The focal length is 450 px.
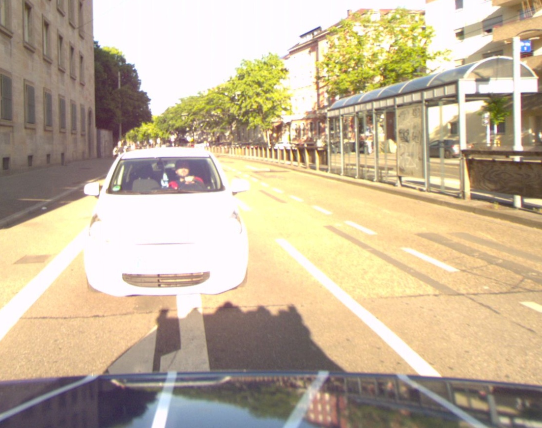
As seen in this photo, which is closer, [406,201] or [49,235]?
[49,235]

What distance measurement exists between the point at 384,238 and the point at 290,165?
18.2m

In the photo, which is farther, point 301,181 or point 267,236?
point 301,181

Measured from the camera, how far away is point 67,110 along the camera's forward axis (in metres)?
27.3

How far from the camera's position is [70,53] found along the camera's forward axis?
1109 inches

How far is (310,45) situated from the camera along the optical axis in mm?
64164

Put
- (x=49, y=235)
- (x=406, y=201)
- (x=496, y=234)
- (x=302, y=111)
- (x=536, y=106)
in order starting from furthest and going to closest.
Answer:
(x=302, y=111) > (x=536, y=106) > (x=406, y=201) > (x=496, y=234) > (x=49, y=235)

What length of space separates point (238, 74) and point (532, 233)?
61.5 m

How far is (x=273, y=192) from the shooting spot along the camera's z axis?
565 inches

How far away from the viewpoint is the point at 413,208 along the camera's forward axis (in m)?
11.1

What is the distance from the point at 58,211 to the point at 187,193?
7012 millimetres

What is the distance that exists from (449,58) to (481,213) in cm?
3673

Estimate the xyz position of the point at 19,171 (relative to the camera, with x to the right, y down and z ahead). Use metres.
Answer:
(-11.79, -1.84, 18.87)

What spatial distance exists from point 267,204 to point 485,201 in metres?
4.79

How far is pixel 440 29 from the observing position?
44.1m

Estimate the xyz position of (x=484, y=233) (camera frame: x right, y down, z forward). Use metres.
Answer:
(3.32, 0.24, 8.43)

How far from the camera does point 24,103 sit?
63.2 ft

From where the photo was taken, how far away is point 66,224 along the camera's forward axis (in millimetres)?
8897

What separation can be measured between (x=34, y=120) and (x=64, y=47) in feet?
28.7

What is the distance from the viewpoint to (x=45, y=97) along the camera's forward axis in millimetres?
22597

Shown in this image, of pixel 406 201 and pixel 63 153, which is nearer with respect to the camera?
pixel 406 201

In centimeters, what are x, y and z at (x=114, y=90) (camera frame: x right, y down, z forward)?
(-2041, -1589, 5367)

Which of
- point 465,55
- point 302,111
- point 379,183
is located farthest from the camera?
point 302,111
